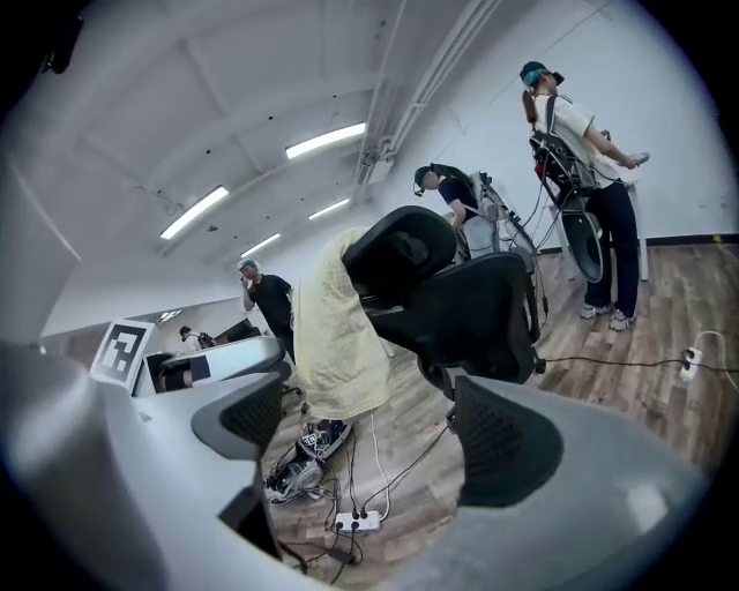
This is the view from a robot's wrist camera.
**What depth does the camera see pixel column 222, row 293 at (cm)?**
403.5

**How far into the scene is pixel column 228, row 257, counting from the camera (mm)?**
4279

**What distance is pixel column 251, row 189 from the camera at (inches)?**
107.4

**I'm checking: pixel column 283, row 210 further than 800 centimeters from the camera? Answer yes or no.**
No.

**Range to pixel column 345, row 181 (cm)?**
427.9

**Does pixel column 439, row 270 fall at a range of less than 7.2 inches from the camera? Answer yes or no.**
No.

